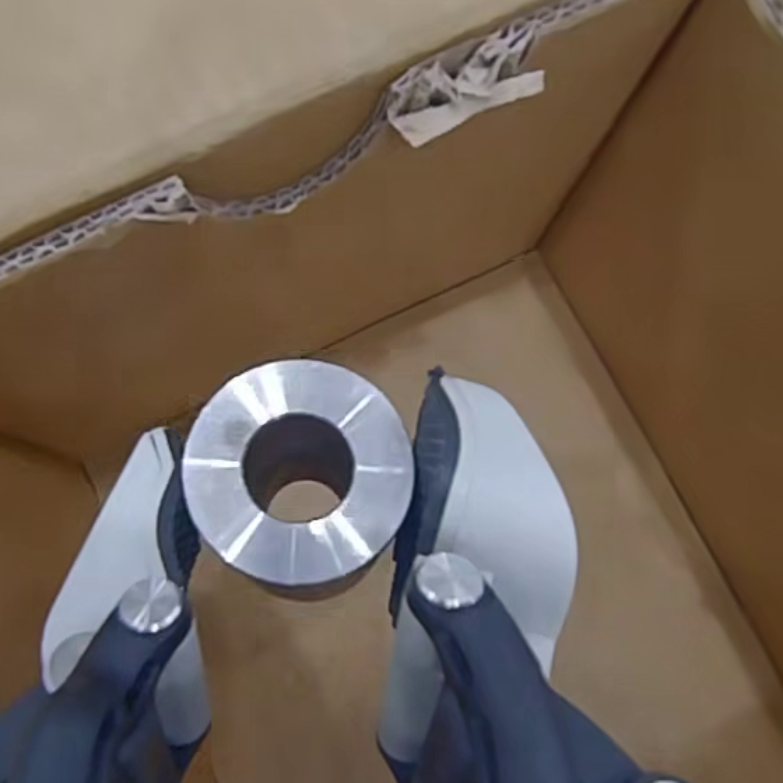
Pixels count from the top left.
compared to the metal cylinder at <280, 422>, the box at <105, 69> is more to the left in this shot.
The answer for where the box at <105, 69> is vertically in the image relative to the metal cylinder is up.
